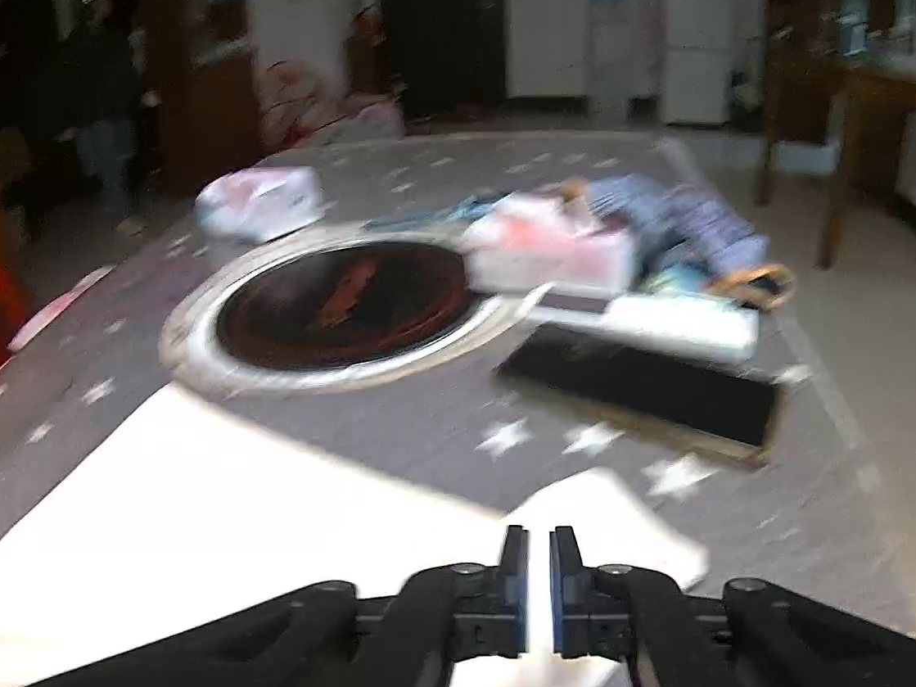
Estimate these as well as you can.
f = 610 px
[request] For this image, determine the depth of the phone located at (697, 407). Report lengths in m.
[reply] ~0.330 m
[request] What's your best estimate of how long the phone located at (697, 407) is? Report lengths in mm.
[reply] ~162 mm
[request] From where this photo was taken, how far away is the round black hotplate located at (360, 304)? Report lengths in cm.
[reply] ~47.1 cm
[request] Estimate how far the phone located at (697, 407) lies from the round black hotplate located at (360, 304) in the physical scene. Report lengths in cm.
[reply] ~28.1 cm
